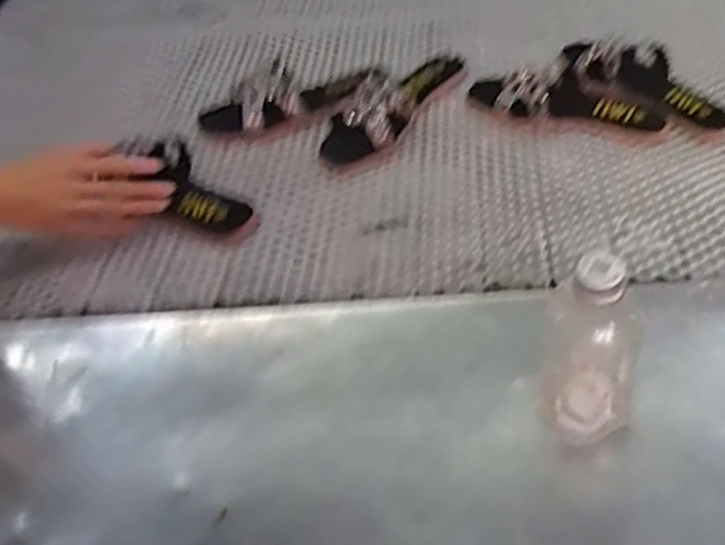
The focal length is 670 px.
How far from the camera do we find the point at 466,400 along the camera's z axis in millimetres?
560

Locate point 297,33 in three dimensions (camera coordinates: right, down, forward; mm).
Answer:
(-93, -369, 1019)

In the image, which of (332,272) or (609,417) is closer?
(609,417)

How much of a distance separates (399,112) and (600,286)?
1.450 ft

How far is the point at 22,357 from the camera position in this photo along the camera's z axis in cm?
67.5

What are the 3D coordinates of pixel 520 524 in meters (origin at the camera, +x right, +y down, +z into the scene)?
(0.117, 0.178, 0.491)

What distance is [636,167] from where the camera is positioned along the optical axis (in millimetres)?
696

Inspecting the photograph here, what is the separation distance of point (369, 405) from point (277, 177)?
339mm

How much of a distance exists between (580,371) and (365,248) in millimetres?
323

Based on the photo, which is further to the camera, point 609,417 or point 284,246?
point 284,246

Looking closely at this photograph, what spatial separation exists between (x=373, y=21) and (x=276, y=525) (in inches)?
28.34

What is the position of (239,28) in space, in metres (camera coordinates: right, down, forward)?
(-0.188, -0.394, 1.078)

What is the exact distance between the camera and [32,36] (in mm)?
1193

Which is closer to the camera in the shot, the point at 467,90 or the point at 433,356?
the point at 433,356

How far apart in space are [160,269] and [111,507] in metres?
0.26

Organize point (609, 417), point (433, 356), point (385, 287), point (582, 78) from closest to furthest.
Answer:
point (609, 417) → point (433, 356) → point (385, 287) → point (582, 78)

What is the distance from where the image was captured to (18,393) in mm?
655

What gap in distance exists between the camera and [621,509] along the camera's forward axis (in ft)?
1.57

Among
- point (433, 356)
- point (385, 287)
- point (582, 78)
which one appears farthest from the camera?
point (582, 78)

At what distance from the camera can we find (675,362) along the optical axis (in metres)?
0.53

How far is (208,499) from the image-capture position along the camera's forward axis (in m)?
0.55

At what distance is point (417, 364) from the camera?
0.59 meters

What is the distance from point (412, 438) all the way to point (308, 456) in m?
0.08
